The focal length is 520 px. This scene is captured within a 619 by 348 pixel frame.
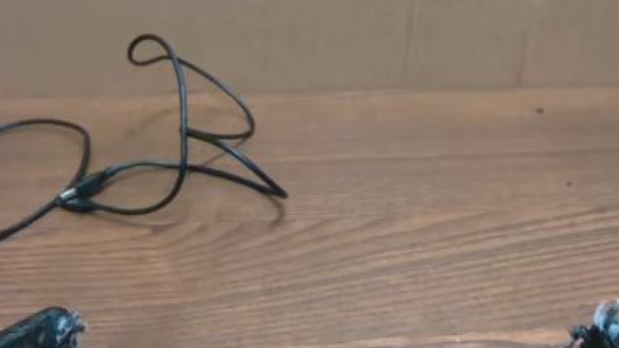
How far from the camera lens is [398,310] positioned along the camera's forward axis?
1.081 ft

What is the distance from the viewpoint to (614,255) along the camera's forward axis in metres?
0.369

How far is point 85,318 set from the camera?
0.328 metres

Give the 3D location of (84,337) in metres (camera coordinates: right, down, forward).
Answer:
(-0.132, 0.096, 0.316)

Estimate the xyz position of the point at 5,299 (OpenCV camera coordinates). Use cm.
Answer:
(-19.3, 8.0, 34.3)

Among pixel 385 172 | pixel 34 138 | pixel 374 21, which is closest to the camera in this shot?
pixel 385 172

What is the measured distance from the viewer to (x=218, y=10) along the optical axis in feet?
1.891

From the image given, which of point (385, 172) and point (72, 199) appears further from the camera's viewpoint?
point (385, 172)

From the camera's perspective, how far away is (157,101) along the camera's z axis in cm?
60.0

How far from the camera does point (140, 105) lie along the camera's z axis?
59.1 cm

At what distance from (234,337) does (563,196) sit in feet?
0.976

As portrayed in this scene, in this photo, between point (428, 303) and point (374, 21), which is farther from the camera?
point (374, 21)

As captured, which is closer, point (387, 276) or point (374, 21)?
point (387, 276)

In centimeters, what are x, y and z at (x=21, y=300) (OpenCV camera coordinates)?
(-18.2, 8.0, 34.1)

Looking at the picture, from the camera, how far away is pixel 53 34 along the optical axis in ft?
1.904

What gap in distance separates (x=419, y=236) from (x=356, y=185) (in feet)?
0.268

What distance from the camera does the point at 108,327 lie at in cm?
32.2

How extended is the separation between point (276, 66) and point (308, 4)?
82mm

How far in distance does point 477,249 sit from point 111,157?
0.335 metres

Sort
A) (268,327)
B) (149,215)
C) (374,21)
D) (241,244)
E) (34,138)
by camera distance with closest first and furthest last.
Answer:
1. (268,327)
2. (241,244)
3. (149,215)
4. (34,138)
5. (374,21)

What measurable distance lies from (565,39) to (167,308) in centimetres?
54.6

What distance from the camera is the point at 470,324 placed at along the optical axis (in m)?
0.318

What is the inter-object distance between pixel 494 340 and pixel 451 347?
0.027 m
